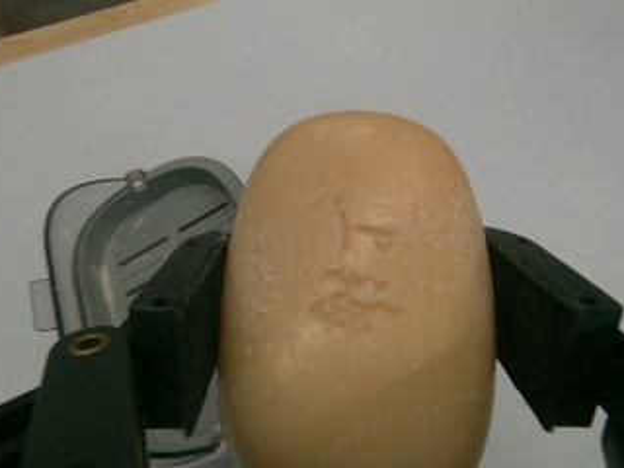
Please compute the straight-line distance between the small grey plastic soap dish seen at x=102, y=229 and the spot at pixel x=420, y=106.
(A) 0.068 m
(B) 0.146 m
(C) 0.099 m
(D) 0.213 m
(D)
What's the range from the camera to the small grey plastic soap dish seen at x=102, y=229?
(A) 0.331 m
(B) 0.195 m
(C) 0.561 m
(D) 0.952 m
(B)
What's the z-distance of the tan soap bar seen at x=359, y=293 from the camera?
(A) 0.073 m
(B) 0.145 m
(A)
What is the depth value of the spot at pixel x=275, y=88?
(A) 0.552 m
(B) 0.300 m
(B)
Say which is nearer to the lens: the spot at pixel x=270, y=252 or the spot at pixel x=240, y=67.
(A) the spot at pixel x=270, y=252
(B) the spot at pixel x=240, y=67
(A)
How far away from the viewer does the spot at pixel x=30, y=164 sit?
(A) 0.122 m
(B) 0.263 m
(B)
